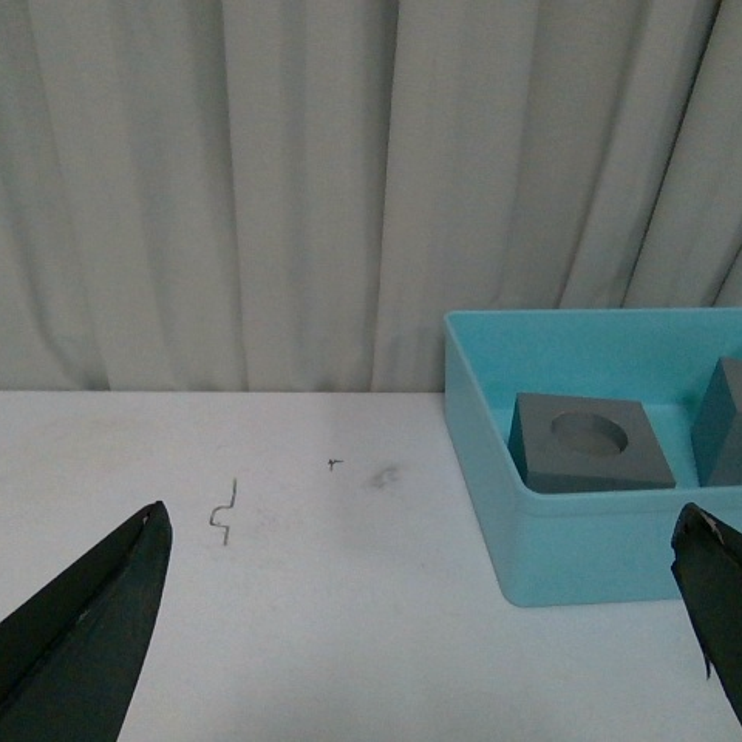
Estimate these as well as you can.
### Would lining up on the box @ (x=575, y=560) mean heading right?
Yes

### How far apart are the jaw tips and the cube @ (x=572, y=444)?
35.0cm

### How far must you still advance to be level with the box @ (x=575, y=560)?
18.9cm

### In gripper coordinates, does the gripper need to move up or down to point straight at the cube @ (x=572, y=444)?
Down

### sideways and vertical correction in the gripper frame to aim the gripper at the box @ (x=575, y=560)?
Right: 12.5cm, then down: 21.0cm

